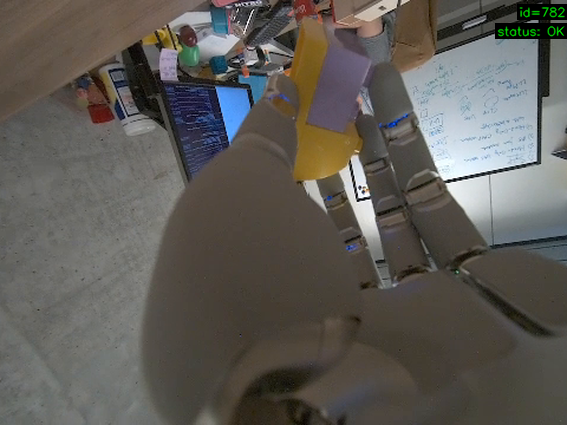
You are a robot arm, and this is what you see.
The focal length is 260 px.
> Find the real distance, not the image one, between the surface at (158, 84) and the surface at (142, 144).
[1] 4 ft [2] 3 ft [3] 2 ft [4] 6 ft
[3] 2 ft
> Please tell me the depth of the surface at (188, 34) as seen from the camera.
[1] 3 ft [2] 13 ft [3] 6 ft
[1] 3 ft
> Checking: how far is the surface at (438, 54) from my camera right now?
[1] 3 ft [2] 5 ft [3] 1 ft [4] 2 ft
[2] 5 ft
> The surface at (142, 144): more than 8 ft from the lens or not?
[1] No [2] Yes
[1] No
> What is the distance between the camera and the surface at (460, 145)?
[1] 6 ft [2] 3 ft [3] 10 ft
[1] 6 ft
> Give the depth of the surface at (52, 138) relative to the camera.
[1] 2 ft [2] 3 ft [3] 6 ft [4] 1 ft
[2] 3 ft
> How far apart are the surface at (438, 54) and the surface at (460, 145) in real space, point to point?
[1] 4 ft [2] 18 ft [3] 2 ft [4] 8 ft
[3] 2 ft
